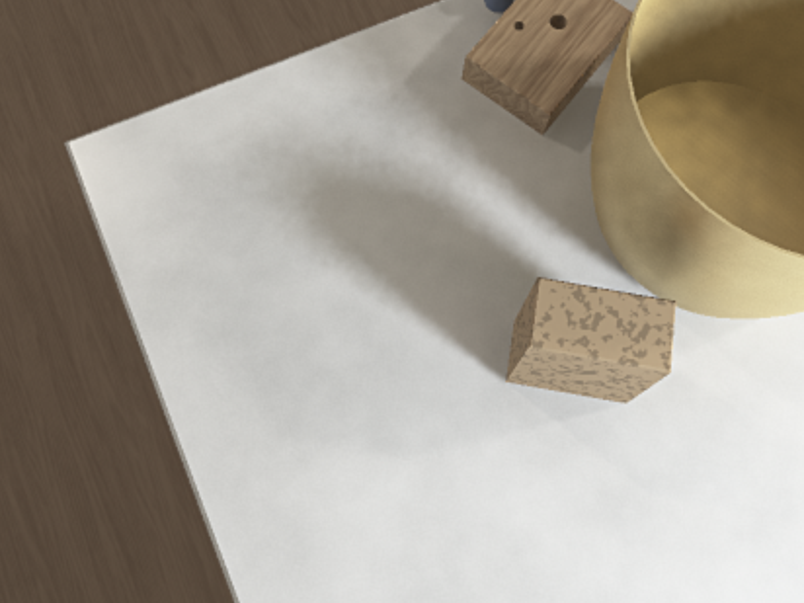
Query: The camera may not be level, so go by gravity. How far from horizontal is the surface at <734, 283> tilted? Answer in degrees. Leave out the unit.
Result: 87
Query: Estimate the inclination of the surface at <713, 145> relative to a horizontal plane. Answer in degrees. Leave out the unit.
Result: 0
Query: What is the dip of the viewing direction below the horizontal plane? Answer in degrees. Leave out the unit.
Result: 74
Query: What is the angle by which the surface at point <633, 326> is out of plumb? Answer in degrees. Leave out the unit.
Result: 90
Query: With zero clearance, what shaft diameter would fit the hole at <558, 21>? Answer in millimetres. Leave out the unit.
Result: 8
